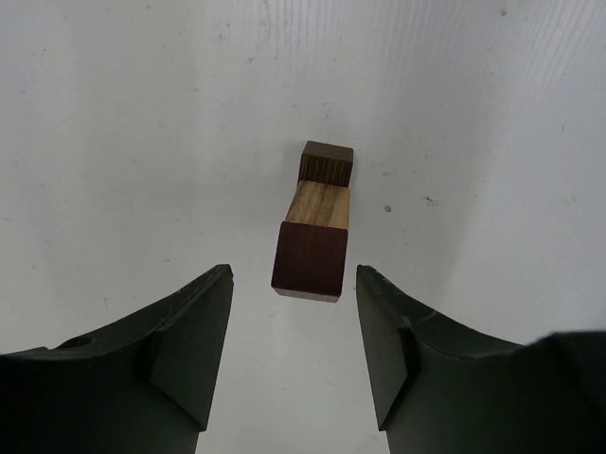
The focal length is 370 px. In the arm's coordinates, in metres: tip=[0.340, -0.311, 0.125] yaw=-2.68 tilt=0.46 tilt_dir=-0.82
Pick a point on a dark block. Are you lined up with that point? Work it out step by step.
Dark block: pixel (310, 254)
Spot straight below the gripper: (296, 257)
Offset right in the image ≈ 0.006 m
Offset up in the image ≈ 0.000 m
Image right, in the arm's axes = (cos(yaw), sin(yaw)) = (cos(-2.68), sin(-2.68)) = (-0.895, -0.445)
Image up, in the arm's axes = (-sin(yaw), cos(yaw)) = (0.445, -0.895)
Move = offset right * image right + offset up * image up = 0.006 * (-0.895, -0.445) + 0.000 * (0.445, -0.895) = (-0.005, -0.003) m
New position = tip + move = (0.340, -0.311) + (-0.005, -0.003) = (0.335, -0.314) m
Length of the move = sqrt((-0.005)^2 + (-0.003)^2) = 0.006 m
Lined up (within 0.02 m)? 0.006 < 0.02, so yes
